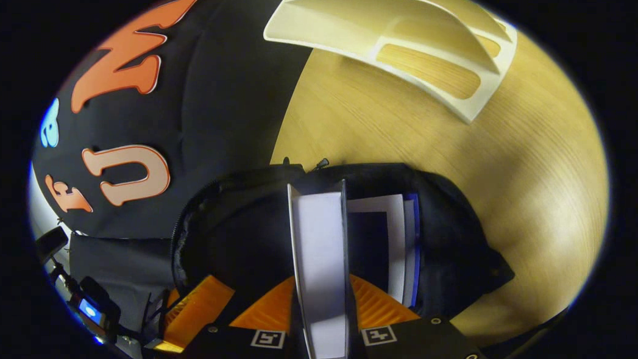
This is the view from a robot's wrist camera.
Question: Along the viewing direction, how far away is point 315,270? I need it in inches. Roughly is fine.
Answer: 4 inches.

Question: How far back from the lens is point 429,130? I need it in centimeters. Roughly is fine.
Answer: 19 centimeters.

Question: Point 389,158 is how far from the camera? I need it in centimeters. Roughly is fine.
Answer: 25 centimeters.

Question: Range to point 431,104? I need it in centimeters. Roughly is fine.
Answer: 19 centimeters.

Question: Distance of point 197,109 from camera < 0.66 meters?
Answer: Yep.

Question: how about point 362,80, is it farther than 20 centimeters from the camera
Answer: Yep.

